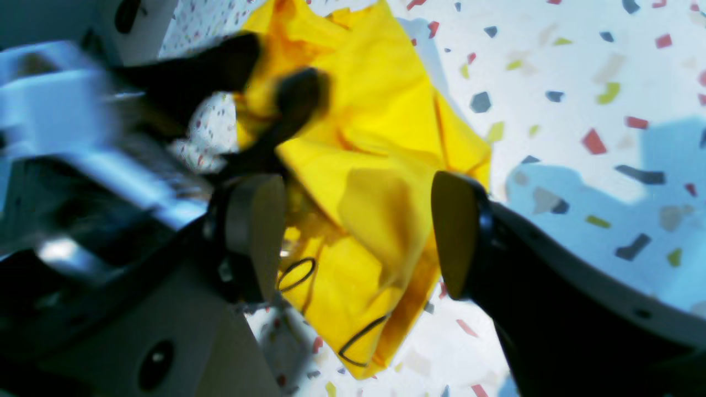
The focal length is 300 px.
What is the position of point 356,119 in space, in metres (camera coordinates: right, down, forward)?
(0.001, -0.061, 0.235)

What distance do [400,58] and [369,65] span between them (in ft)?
0.082

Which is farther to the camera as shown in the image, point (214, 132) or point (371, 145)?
point (214, 132)

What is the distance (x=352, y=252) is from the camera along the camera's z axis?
226 millimetres

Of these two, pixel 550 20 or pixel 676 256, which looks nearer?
pixel 676 256

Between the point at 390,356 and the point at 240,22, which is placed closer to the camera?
the point at 390,356

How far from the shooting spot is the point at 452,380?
0.180m

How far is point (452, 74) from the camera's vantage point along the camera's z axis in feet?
0.679

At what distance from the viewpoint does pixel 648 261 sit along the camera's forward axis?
0.135 m

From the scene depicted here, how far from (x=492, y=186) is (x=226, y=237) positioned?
0.516 ft

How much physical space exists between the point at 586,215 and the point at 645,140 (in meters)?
0.043

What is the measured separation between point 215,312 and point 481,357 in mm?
156

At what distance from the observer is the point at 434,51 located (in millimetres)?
217

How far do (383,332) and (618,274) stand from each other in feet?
0.446

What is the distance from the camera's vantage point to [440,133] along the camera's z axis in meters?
0.205

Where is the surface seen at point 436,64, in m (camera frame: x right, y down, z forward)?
(0.058, -0.096, 0.215)

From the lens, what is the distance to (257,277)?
0.080 m

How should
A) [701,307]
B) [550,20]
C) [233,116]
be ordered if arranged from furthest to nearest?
[233,116]
[550,20]
[701,307]

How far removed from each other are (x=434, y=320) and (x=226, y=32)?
1.486ft

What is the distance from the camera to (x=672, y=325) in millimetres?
45

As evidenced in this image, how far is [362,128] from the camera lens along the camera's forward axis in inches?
9.10

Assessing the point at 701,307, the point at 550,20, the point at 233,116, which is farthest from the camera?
the point at 233,116

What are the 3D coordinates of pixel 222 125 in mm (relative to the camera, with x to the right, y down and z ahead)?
(-177, -99, 403)
